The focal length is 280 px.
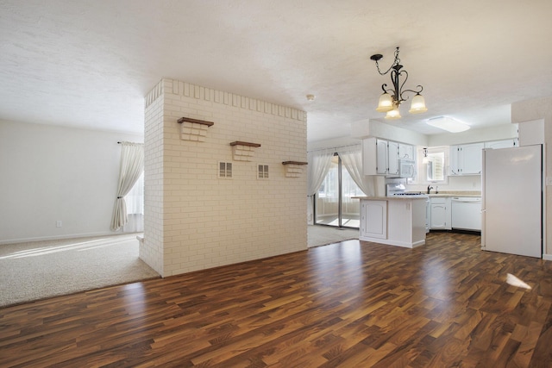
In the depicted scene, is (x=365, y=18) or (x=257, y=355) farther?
(x=365, y=18)

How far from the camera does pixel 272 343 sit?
210 centimetres

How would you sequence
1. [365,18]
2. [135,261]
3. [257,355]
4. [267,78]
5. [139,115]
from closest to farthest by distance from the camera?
[257,355] < [365,18] < [267,78] < [135,261] < [139,115]

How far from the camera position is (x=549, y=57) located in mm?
3133

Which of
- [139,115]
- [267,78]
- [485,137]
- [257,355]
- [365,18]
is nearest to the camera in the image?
[257,355]

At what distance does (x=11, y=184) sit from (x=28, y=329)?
503cm

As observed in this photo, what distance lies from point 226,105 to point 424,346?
378 cm

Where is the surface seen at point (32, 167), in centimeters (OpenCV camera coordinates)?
(-522, -35, 601)

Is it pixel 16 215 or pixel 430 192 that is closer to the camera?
pixel 16 215

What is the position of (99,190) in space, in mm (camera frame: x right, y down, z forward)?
(-4235, 145, 6738)

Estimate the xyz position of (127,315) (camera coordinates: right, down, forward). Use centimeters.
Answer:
(-136, 121, 257)

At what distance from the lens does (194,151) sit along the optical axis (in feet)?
13.0

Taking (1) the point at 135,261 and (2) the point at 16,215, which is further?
(2) the point at 16,215

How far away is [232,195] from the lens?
14.3 ft

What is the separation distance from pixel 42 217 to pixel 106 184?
4.60 feet

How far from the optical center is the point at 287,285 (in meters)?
3.33

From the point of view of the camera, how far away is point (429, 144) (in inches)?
308

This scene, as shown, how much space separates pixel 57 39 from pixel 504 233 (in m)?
6.92

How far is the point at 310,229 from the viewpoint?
7.59 metres

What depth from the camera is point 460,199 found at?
6898 mm

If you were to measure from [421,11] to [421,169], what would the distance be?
21.4ft

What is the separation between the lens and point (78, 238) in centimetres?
638

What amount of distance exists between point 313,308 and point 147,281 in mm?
2163
